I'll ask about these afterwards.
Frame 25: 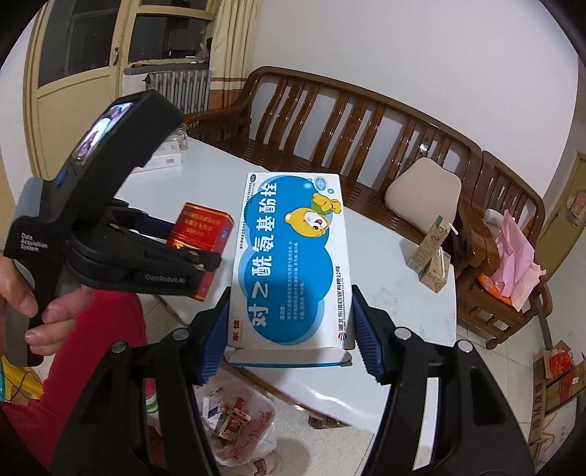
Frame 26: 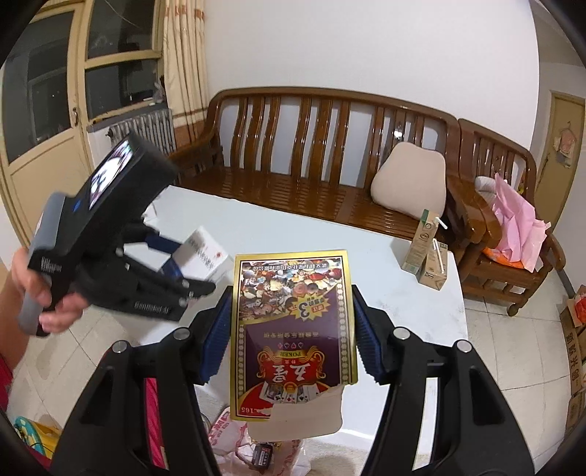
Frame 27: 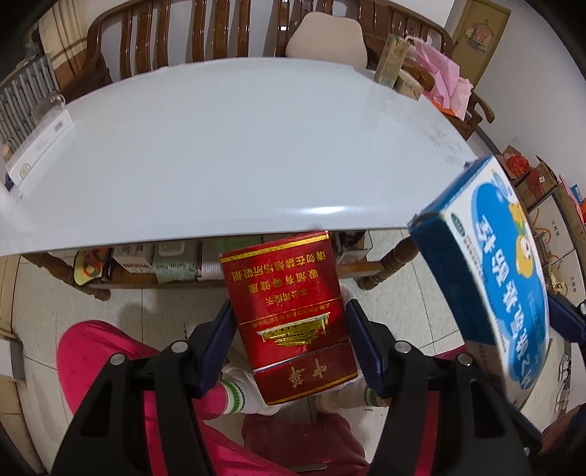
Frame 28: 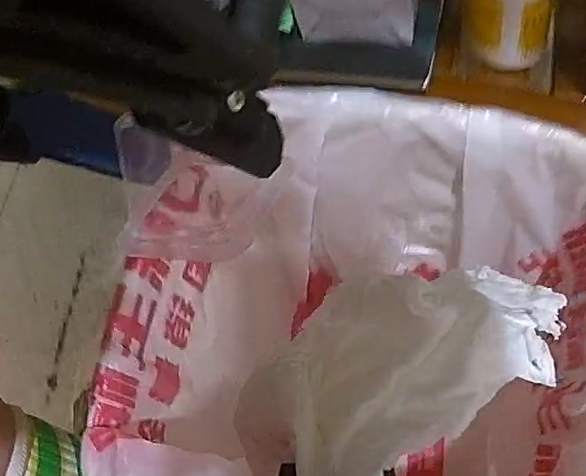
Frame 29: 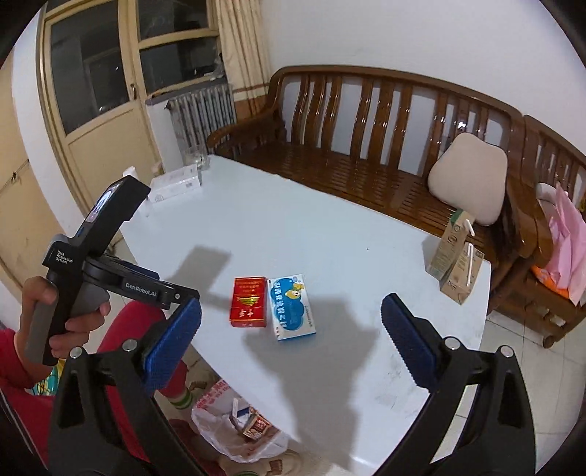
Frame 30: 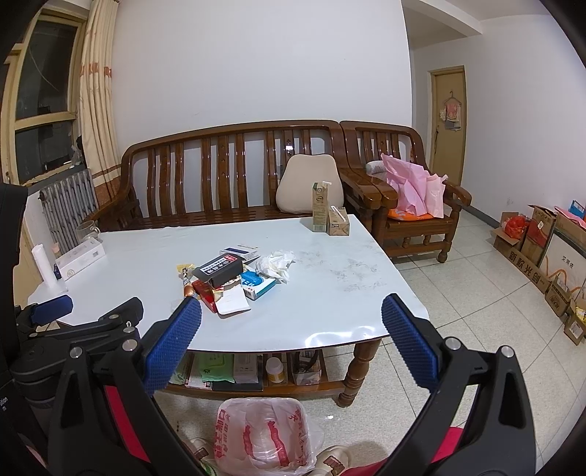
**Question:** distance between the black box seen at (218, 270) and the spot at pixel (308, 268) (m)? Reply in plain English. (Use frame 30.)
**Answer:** Straight-line distance, the black box seen at (218, 270) to the spot at pixel (308, 268): 0.200 m.

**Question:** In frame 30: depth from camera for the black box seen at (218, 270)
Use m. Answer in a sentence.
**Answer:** Seen from the camera, the black box seen at (218, 270) lies at a depth of 0.369 m.

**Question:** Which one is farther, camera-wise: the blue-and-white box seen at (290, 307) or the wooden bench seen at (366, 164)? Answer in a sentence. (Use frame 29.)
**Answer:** Between the blue-and-white box seen at (290, 307) and the wooden bench seen at (366, 164), the greater distance from the camera belongs to the wooden bench.

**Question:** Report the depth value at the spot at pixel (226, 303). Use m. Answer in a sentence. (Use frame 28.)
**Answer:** The distance from the camera to the spot at pixel (226, 303) is 0.319 m.

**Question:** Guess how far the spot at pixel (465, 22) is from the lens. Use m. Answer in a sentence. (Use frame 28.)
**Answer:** The z-distance from the camera to the spot at pixel (465, 22) is 0.282 m.

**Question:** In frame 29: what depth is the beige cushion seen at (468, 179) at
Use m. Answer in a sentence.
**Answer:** The range from the camera to the beige cushion seen at (468, 179) is 0.778 m.

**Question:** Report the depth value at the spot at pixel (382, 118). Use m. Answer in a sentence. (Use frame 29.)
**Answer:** The spot at pixel (382, 118) lies at roughly 1.106 m from the camera.

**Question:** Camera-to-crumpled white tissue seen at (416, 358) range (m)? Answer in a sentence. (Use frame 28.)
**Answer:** The crumpled white tissue seen at (416, 358) has a depth from the camera of 0.115 m.

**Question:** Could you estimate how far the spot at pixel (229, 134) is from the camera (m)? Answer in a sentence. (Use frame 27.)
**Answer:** The distance from the camera to the spot at pixel (229, 134) is 0.233 m.

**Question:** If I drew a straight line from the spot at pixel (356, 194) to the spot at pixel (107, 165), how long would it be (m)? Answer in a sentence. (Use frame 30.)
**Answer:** The estimated distance from the spot at pixel (107, 165) to the spot at pixel (356, 194) is 1.692 m.

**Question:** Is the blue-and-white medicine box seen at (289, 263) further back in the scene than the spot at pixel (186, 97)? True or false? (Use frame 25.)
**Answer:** False.

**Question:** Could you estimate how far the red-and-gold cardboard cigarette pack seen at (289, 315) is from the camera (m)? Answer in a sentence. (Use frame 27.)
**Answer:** The distance between the lens and the red-and-gold cardboard cigarette pack seen at (289, 315) is 0.107 m.

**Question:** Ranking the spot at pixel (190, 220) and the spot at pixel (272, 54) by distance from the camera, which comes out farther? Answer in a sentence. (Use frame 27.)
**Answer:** Depth comparison of the spot at pixel (190, 220) and the spot at pixel (272, 54): the farther is the spot at pixel (272, 54).

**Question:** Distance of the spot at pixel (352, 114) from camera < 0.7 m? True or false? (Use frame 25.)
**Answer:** False.

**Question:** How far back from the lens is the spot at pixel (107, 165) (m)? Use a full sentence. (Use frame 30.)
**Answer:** The distance from the camera to the spot at pixel (107, 165) comes out to 1.155 m.

